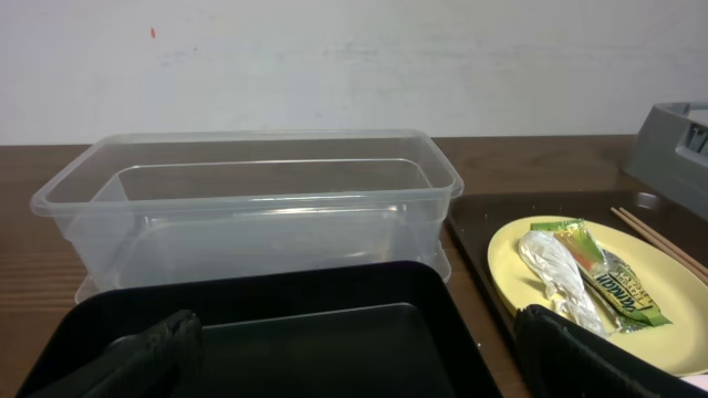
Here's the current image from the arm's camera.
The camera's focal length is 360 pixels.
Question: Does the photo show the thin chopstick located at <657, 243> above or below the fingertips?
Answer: above

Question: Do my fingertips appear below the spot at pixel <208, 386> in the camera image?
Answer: no

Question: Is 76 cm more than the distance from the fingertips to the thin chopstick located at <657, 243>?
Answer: yes

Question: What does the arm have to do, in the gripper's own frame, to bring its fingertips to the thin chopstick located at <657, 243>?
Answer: right: 32.1 cm, then down: 13.7 cm, then forward: 25.0 cm

